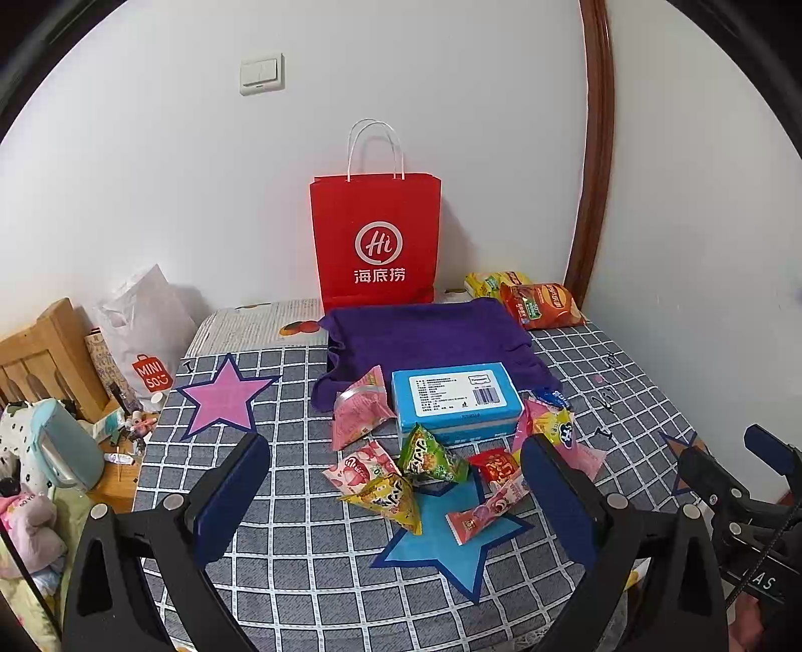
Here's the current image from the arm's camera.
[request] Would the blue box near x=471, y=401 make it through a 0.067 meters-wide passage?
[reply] no
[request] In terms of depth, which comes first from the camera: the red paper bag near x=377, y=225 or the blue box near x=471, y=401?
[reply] the blue box
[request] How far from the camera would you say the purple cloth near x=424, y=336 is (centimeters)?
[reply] 56 centimeters
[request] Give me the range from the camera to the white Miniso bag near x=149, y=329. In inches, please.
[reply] 19 inches
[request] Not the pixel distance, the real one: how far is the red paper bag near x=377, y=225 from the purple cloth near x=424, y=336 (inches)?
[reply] 8 inches
